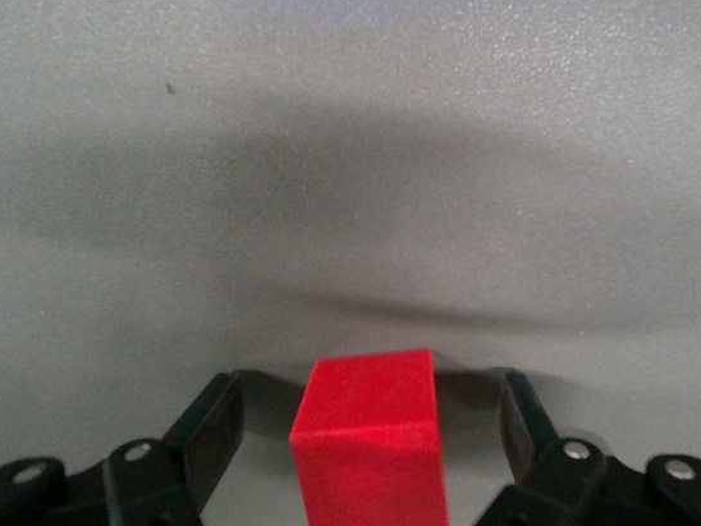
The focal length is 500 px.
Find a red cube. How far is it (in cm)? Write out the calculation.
Pixel: (366, 437)
Edges: (293, 452), (439, 437)
Apparent size = sqrt((439 - 293)^2 + (452 - 437)^2) = 147 px
Real size: about 3.4 cm
Depth = focal length * real size / apparent size = 500 * 3.4 / 147 = 11.6 cm
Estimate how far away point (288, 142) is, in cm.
13.4
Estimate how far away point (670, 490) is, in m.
0.09
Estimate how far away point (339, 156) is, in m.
0.13
